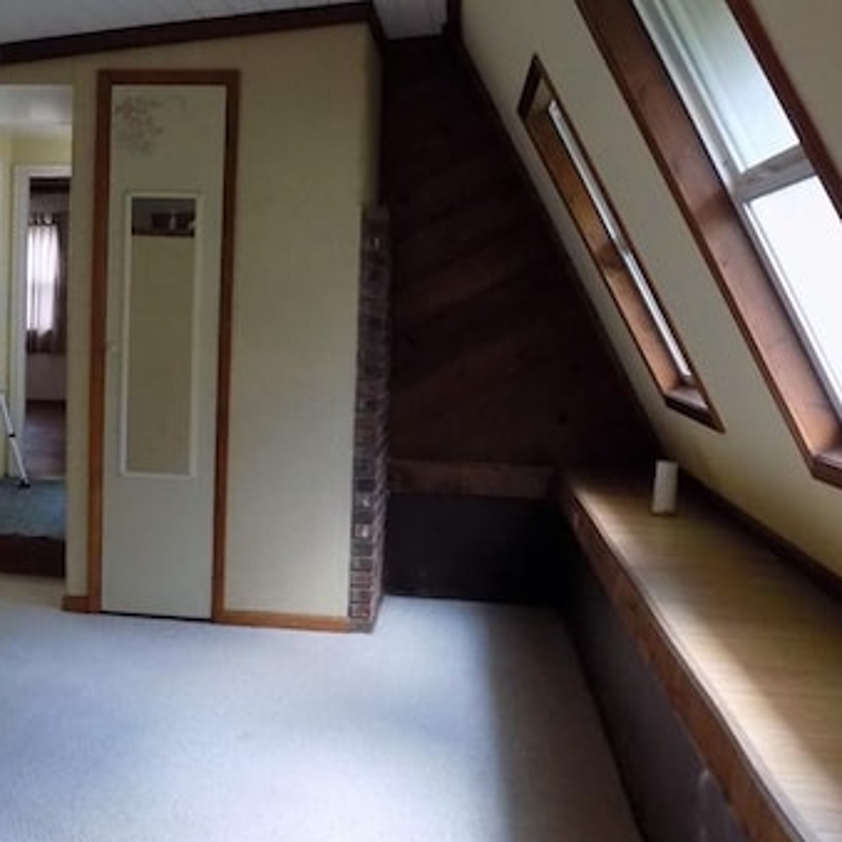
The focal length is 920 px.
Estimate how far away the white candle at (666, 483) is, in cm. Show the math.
Endpoints: (667, 459), (662, 515)
Physical size ≈ 19.5 cm
Size in pixels = sqrt((667 - 662)^2 + (515 - 459)^2) = 56 px
Distance from the camera = focal length * physical size / size in pixels = 920 * 19.5 / 56 = 320.4 cm
